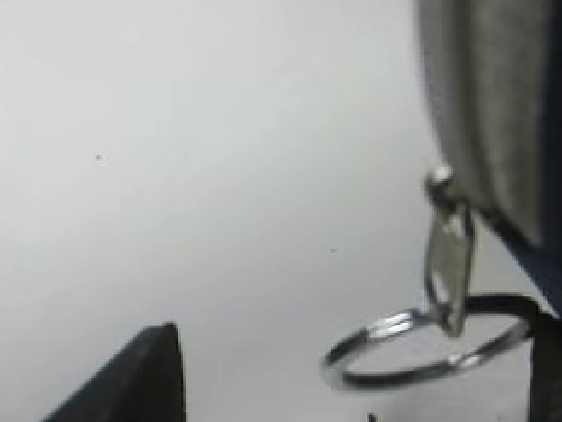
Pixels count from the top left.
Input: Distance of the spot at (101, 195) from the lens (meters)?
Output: 0.237 m
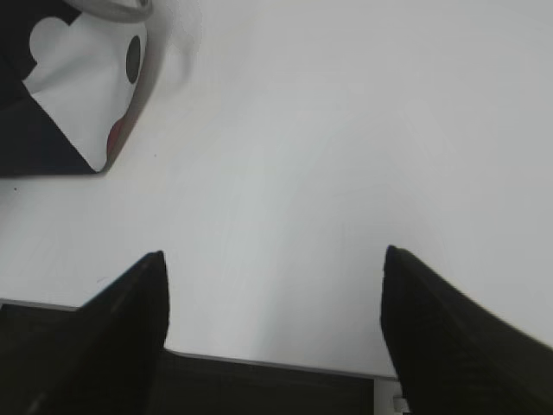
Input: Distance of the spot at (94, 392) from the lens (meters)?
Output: 0.074 m
